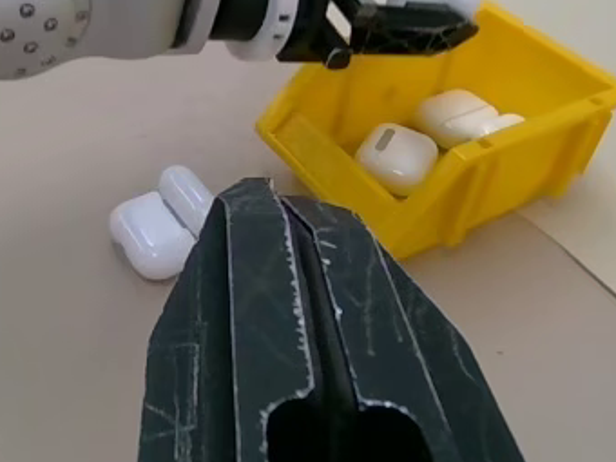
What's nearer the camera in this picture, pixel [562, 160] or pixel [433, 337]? pixel [433, 337]
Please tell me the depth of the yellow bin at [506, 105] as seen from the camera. about 47.7 cm
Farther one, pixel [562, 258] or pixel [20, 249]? pixel [562, 258]
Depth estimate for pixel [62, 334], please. about 32.3 cm
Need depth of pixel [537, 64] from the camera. about 45.7 cm
